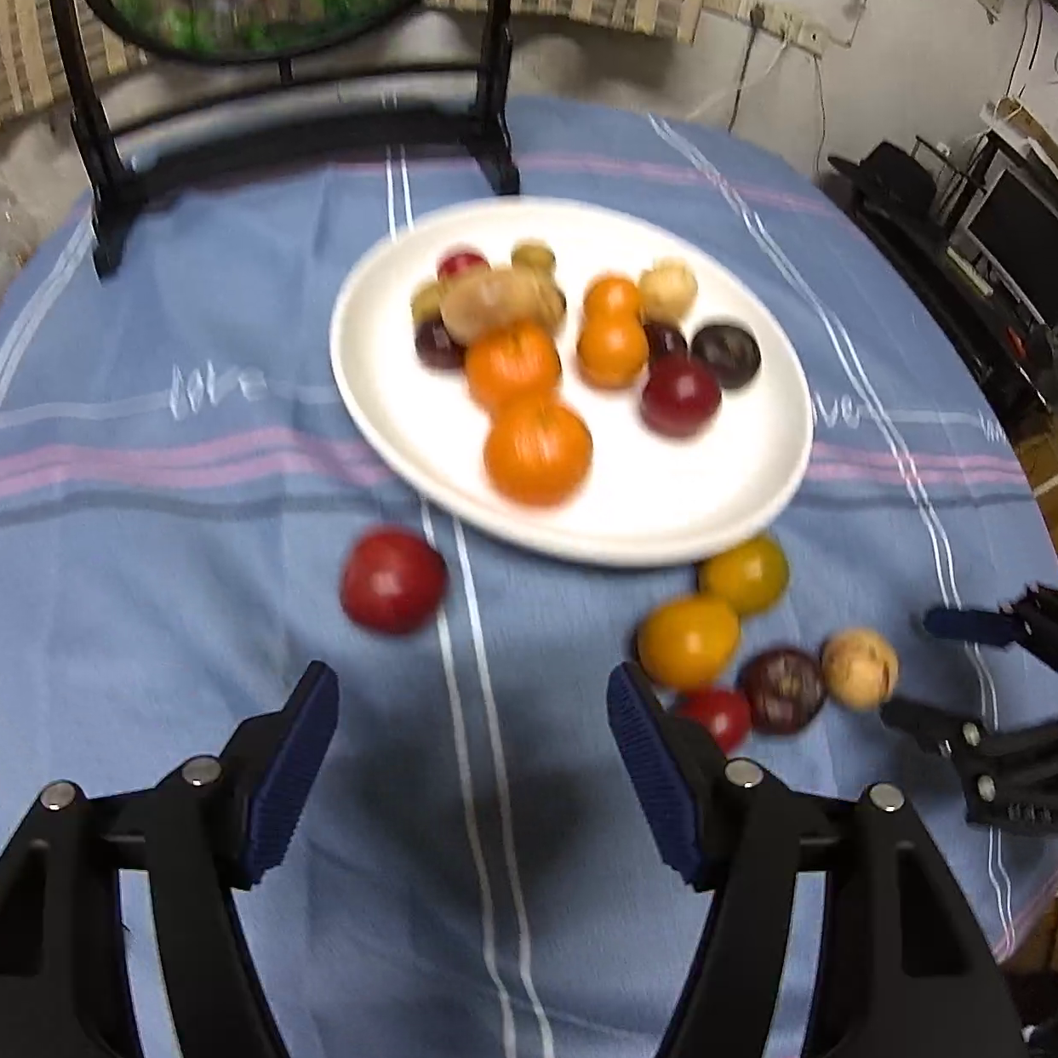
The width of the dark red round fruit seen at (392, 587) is 3.6 centimeters.
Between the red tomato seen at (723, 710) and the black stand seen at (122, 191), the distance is 55.4 centimeters.
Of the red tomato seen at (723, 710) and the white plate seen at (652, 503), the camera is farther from the white plate.
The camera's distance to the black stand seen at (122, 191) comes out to 30.5 centimeters.
